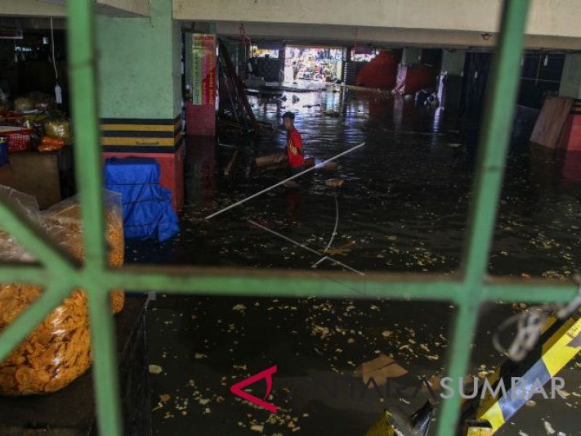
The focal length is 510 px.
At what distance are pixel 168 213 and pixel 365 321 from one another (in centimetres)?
279

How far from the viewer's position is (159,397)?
3.36 metres

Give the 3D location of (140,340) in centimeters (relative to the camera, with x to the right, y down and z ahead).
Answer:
(-78, 63, 261)

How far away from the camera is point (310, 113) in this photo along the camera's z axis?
18.2m

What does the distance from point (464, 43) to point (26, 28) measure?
9452mm

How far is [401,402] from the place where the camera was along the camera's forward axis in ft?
11.3

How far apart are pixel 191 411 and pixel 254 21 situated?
197 inches

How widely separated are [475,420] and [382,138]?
38.0 feet

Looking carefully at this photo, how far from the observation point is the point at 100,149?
1.05m

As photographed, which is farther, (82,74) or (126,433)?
(126,433)

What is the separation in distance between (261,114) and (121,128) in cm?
1092

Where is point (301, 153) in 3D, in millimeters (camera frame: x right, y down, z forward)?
(207, -1175, 9214)

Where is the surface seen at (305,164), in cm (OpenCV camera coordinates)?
(28, -100, 951)

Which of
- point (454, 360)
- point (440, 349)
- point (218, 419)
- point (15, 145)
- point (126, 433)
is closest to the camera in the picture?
point (454, 360)

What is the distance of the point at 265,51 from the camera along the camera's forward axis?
38.1 meters

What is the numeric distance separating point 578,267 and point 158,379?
471 cm

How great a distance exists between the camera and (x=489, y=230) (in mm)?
1077

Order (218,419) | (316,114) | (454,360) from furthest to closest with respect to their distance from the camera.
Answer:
(316,114) > (218,419) > (454,360)

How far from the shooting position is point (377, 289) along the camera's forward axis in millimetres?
1102

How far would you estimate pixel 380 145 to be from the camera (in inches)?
498

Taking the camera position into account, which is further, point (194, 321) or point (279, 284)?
point (194, 321)

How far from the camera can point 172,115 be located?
6.56m

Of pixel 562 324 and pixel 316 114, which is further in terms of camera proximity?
pixel 316 114
